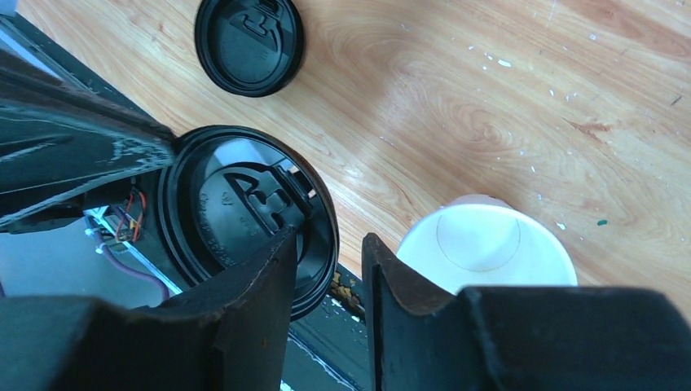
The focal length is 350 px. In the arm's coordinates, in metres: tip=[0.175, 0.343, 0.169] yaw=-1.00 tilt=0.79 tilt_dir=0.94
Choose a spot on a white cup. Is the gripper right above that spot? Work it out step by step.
White cup: at (476, 244)
Where the gripper would land: (328, 235)
Offset right in the picture ≈ 0.060 m
Offset up in the picture ≈ -0.043 m
Picture right, in the arm's axes = (cos(yaw), sin(yaw)) = (cos(-1.00), sin(-1.00)) = (0.540, -0.841)
Picture up, in the arm's axes = (-sin(yaw), cos(yaw)) = (0.841, 0.540)
Move = offset right × picture right + offset up × picture up = 0.060 × (0.540, -0.841) + (-0.043) × (0.841, 0.540) = (-0.004, -0.074) m
New position = tip + move = (0.175, 0.343) + (-0.004, -0.074) = (0.171, 0.269) m
Length of the move = √((-0.004)² + (-0.074)²) = 0.074 m
Lined up (within 0.02 m)? 0.074 ≥ 0.02, so no
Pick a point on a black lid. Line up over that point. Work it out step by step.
Black lid: at (248, 30)
Where the gripper would land: (328, 235)
Offset right in the picture ≈ -0.124 m
Offset up in the picture ≈ 0.132 m
Picture right, in the arm's axes = (cos(yaw), sin(yaw)) = (cos(-1.00), sin(-1.00)) = (0.540, -0.841)
Picture up, in the arm's axes = (-sin(yaw), cos(yaw)) = (0.841, 0.540)
Move = offset right × picture right + offset up × picture up = -0.124 × (0.540, -0.841) + 0.132 × (0.841, 0.540) = (0.044, 0.176) m
New position = tip + move = (0.175, 0.343) + (0.044, 0.176) = (0.219, 0.519) m
Length of the move = √(0.044² + 0.176²) = 0.181 m
Already lined up (within 0.02 m)? 0.181 ≥ 0.02, so no
